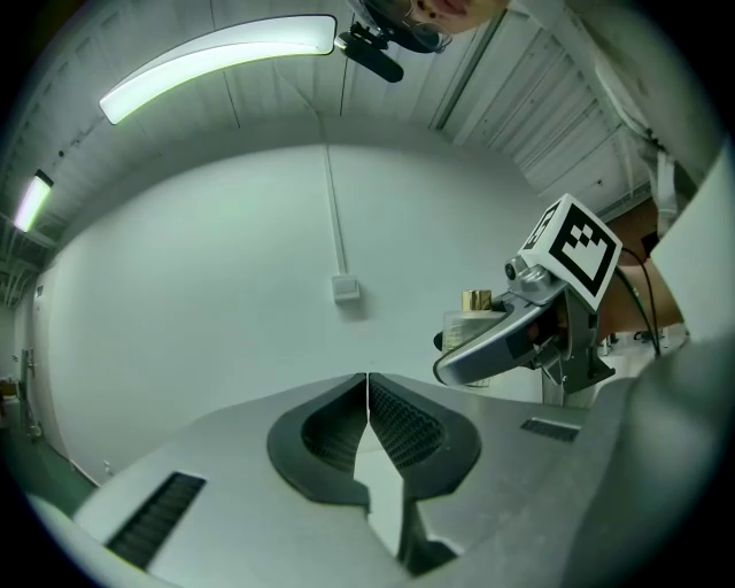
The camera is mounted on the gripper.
- What's the 3D distance point [436, 216] to point [333, 162]?
(A) 0.281 m
(B) 0.580 m
(C) 2.462 m
(D) 1.195 m
- (B) 0.580 m
- Depth-wise, point [333, 162] or point [227, 229]: which comes first?
(A) point [333, 162]
(B) point [227, 229]
- (B) point [227, 229]
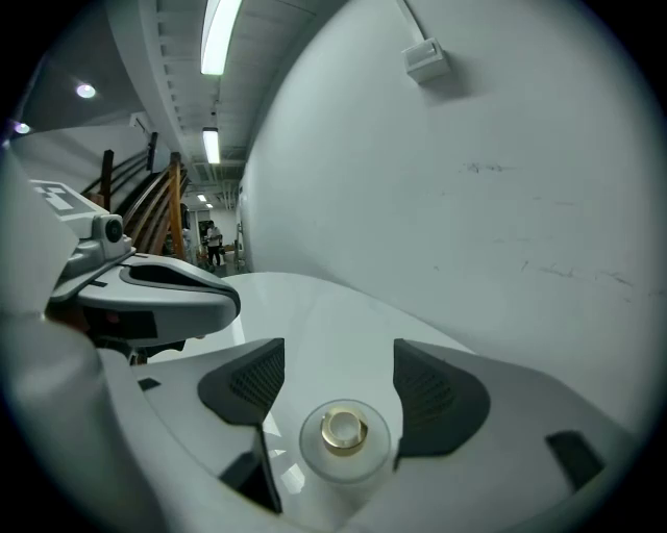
- What's the 3D distance point [427, 313] to point [346, 188]?
(A) 0.870 m
(B) 0.418 m
- (B) 0.418 m
- Depth-wise, point [359, 247] or point [194, 193]: which comes first?
(A) point [194, 193]
(B) point [359, 247]
- (B) point [359, 247]
